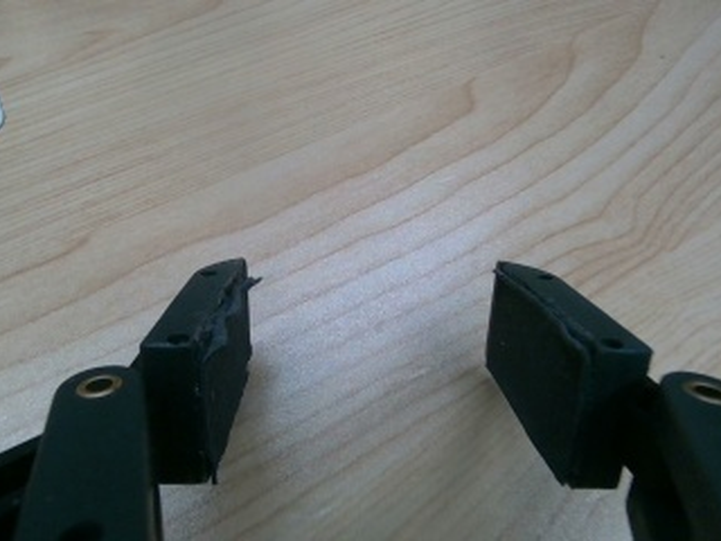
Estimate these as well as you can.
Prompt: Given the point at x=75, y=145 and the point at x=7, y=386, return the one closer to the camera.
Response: The point at x=7, y=386

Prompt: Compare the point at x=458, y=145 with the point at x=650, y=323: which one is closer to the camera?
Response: The point at x=650, y=323

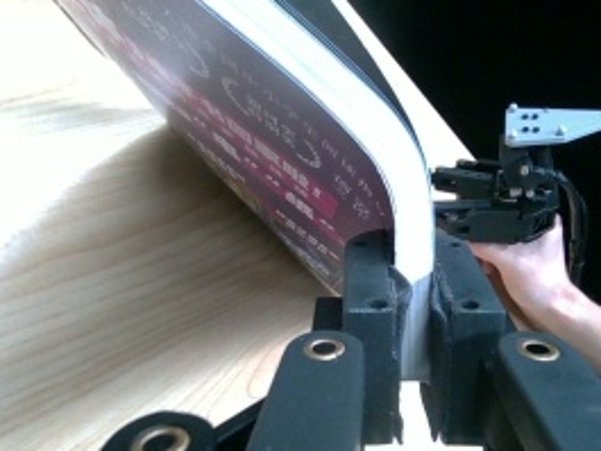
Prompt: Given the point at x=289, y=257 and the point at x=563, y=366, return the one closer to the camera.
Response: The point at x=563, y=366

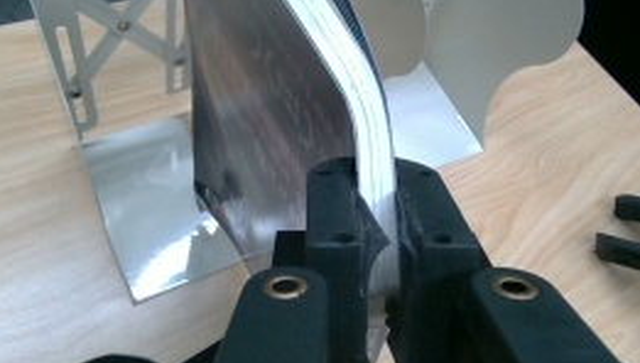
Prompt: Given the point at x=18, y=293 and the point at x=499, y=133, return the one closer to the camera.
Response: The point at x=18, y=293

